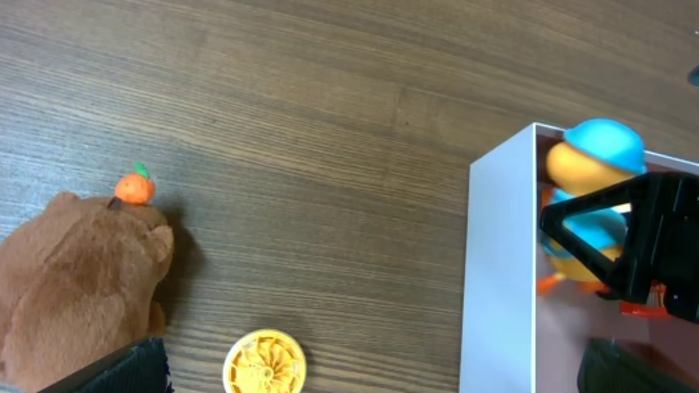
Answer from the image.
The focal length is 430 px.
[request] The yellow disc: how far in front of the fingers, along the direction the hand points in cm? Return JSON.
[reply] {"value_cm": 12.5}
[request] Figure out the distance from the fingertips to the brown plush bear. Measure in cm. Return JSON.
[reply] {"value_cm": 18.1}
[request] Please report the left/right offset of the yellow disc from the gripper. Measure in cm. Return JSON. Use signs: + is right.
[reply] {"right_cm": -7.0}
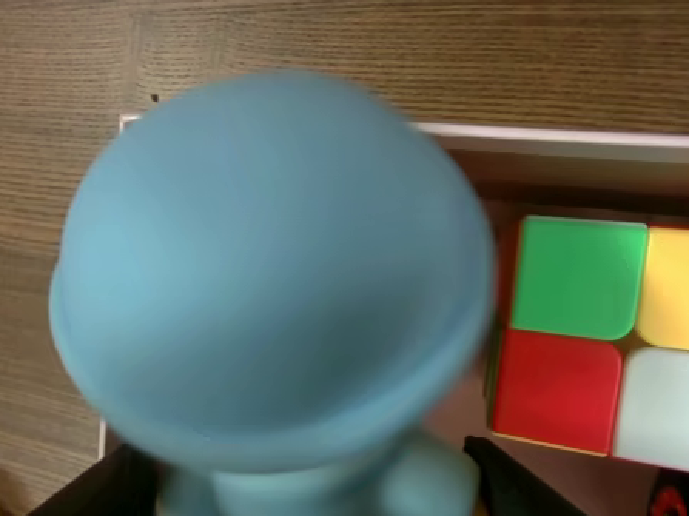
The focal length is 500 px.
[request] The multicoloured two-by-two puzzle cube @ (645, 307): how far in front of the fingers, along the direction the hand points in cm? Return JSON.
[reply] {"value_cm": 2.1}
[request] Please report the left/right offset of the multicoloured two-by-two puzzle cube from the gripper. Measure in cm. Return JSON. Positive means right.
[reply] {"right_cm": 7.0}
